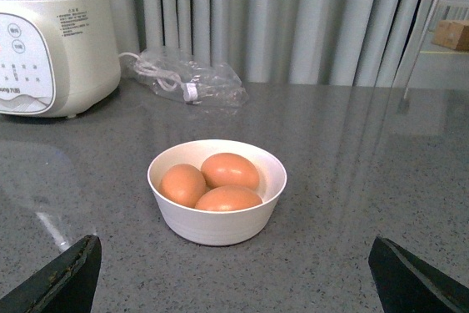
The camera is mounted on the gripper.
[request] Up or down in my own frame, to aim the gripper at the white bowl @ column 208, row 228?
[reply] down
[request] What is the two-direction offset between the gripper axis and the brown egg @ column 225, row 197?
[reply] 0.9cm to the right, 7.6cm down
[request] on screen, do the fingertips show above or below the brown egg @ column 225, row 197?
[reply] below
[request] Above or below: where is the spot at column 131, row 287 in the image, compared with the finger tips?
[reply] below
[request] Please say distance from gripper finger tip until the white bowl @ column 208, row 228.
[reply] 15.1cm
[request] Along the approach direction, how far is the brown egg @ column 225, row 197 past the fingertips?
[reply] 13.8cm
